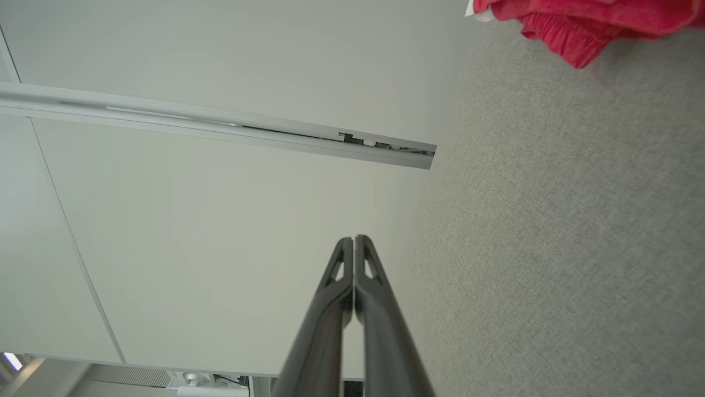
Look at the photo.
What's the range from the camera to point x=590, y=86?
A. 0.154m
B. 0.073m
A
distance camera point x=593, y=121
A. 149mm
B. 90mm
A
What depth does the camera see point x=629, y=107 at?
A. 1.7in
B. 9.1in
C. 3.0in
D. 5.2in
D
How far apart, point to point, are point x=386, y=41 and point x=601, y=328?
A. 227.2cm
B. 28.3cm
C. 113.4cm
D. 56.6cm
D
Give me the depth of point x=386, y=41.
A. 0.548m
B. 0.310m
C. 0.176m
A
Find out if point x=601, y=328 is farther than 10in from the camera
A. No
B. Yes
A
